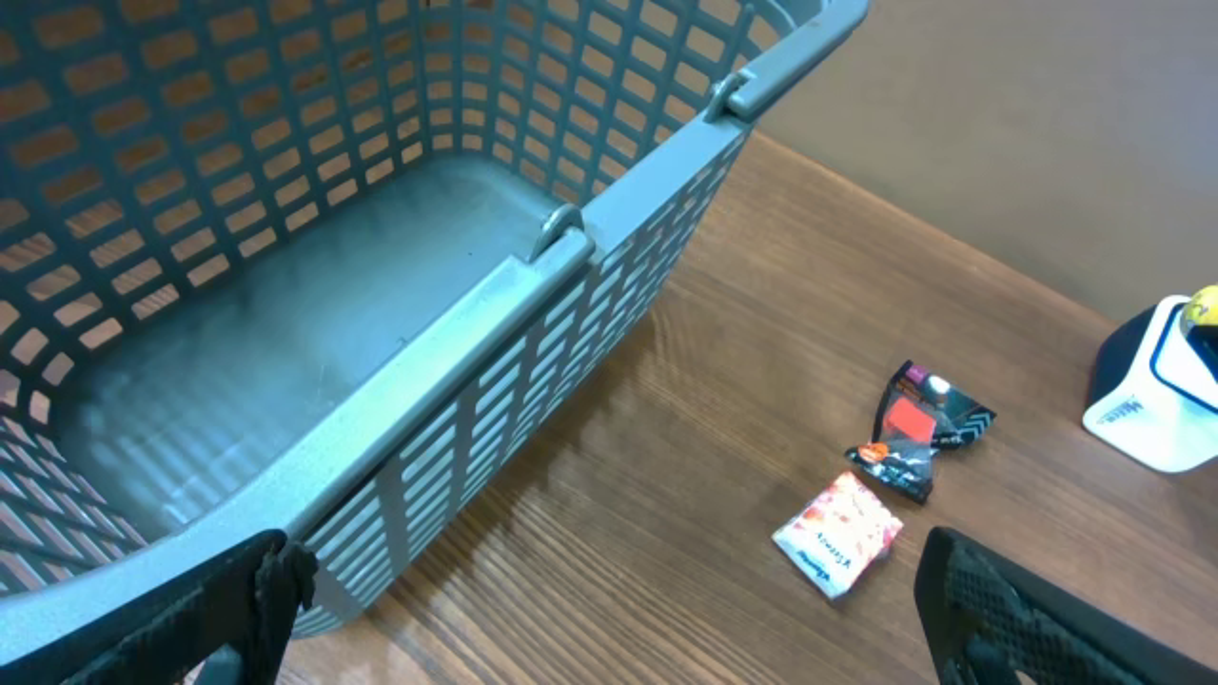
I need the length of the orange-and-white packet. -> It's about 7.2 centimeters long.
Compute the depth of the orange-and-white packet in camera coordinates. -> The orange-and-white packet sits about 40.4 centimeters away.
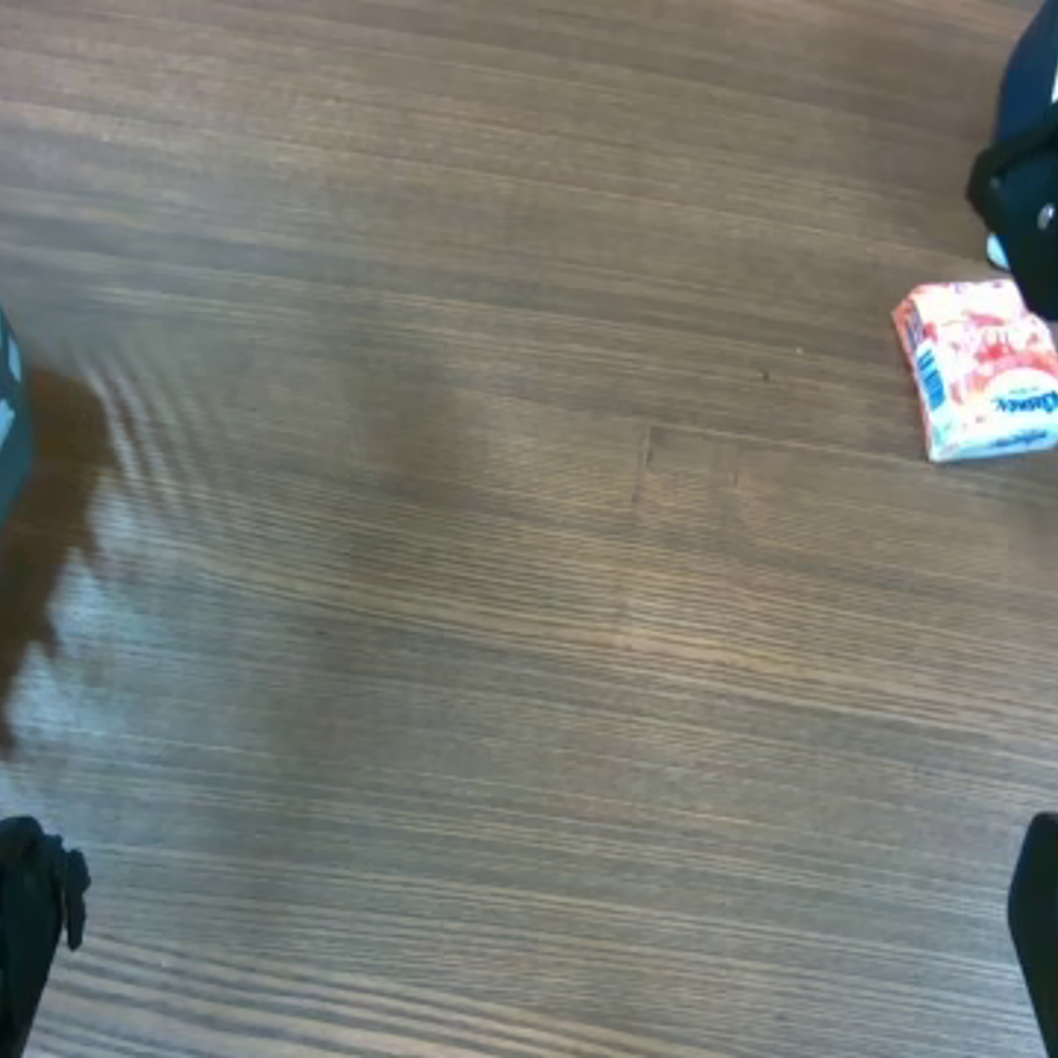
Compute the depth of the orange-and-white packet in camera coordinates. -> The orange-and-white packet sits about 37.2 centimeters away.
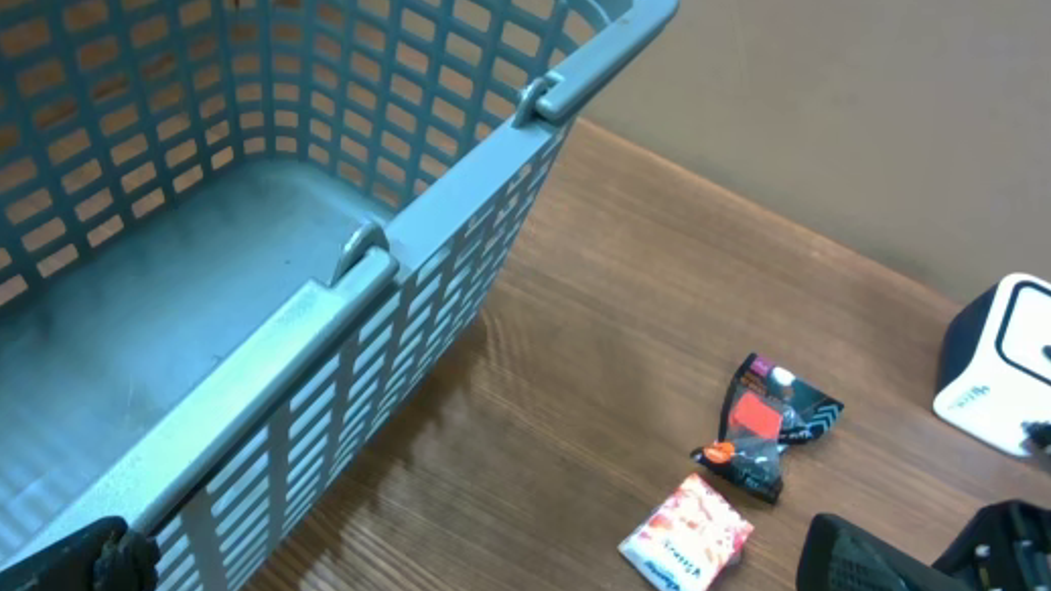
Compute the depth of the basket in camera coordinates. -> The basket sits about 49.1 centimeters away.
